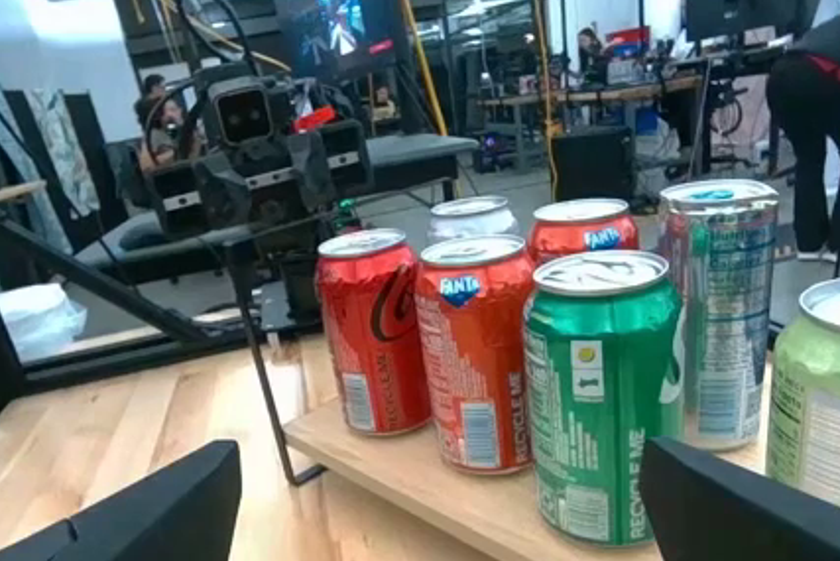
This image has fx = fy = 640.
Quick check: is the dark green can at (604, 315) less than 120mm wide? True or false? True
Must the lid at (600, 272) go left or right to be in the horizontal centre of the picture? Left
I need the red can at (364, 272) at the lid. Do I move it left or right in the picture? Right
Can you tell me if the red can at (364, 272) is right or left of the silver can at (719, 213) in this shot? Left
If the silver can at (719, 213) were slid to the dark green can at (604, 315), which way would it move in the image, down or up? Down
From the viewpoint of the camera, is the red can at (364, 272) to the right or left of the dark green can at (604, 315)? Left
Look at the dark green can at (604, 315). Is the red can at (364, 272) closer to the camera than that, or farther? Farther
